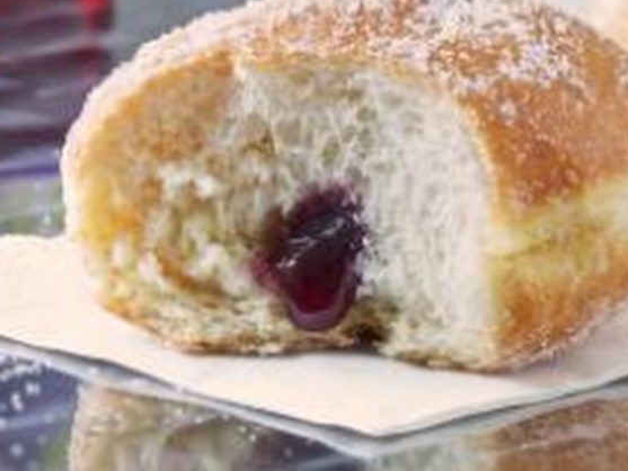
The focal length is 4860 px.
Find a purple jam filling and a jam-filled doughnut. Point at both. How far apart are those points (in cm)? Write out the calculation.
Purple jam filling: pixel (315, 257), depth ≈ 66.6 cm
Jam-filled doughnut: pixel (373, 176), depth ≈ 66.7 cm
Offset in the image plane ≈ 1.4 cm
Depth offset = 66.7 − 66.6 = 0.1 cm
Straight-line distance = √(offset in the image plane² + depth offset²) = √(1.4² + 0.1²) = 1.4 cm
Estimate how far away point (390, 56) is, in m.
0.660
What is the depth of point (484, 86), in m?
0.660
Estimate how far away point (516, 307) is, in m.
0.655
